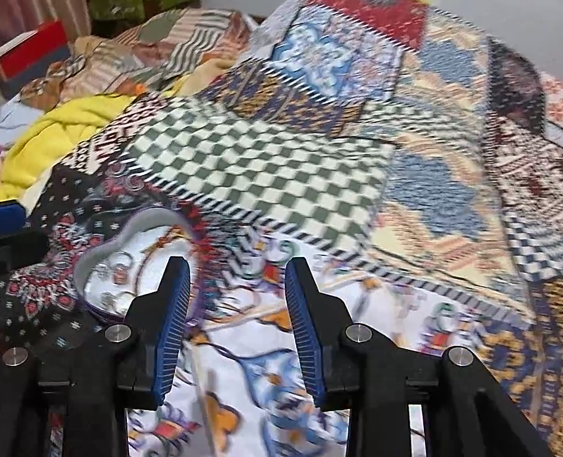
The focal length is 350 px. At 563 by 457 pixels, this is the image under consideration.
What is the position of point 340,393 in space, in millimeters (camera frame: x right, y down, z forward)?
(14, 38, 72)

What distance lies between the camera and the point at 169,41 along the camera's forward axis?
91.2 cm

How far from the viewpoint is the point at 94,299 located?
22.0 cm

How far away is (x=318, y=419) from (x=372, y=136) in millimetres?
318

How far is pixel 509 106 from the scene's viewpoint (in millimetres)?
505

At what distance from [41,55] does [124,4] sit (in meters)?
0.578

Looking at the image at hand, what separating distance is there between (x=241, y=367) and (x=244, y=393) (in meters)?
0.020

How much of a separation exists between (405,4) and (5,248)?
2.553 ft

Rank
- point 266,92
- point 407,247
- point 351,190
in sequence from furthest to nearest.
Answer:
point 266,92, point 351,190, point 407,247

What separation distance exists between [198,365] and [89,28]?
1.827 meters

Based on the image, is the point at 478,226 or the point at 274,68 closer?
the point at 478,226

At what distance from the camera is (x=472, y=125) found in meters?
0.494

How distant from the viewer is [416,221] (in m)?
0.292

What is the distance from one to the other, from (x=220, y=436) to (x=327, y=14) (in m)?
0.647

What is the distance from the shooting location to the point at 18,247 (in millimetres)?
120

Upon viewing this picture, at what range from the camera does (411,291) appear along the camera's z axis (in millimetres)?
240

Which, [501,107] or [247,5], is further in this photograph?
[247,5]

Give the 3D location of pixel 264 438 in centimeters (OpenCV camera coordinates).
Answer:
(-0.6, 13.9, 19.7)

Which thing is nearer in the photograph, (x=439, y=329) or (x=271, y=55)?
(x=439, y=329)

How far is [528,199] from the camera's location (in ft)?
1.398

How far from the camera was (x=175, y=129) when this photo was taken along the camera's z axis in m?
0.338

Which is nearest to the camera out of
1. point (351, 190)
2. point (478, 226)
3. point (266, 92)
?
point (351, 190)

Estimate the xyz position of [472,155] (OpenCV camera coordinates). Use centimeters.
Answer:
(26.7, -9.0, 41.6)
